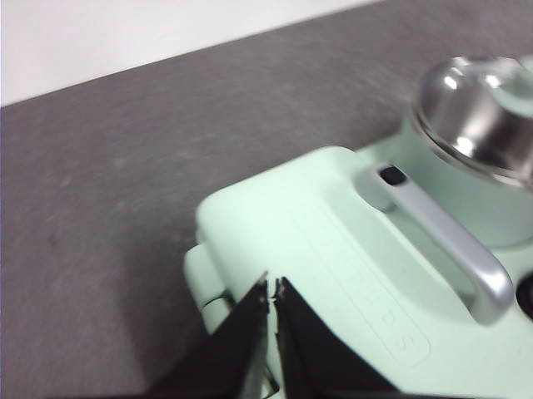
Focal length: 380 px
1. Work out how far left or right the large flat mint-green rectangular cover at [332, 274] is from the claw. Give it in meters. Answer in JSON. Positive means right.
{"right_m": 0.045}
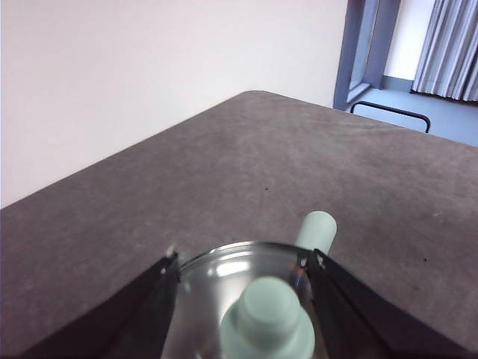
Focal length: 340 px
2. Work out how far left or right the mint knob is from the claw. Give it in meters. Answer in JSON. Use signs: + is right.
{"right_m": 0.011}
